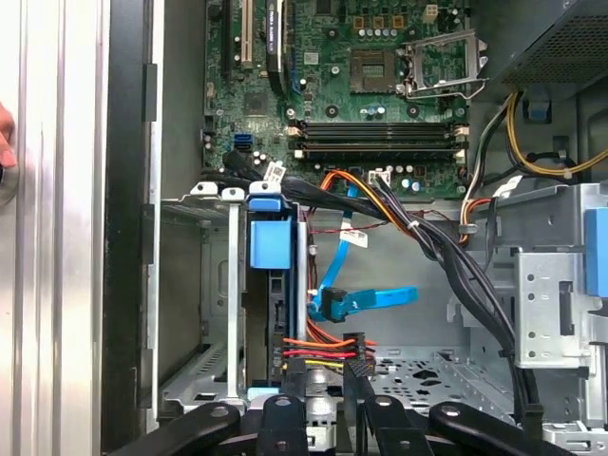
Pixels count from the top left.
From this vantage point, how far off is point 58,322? approx. 37.2 cm
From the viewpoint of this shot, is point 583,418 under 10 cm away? no
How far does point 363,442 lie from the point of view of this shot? approx. 10.7 cm
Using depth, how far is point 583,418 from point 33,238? approx. 46.6 cm
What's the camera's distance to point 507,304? approx. 34.2 cm
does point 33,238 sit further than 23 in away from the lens no
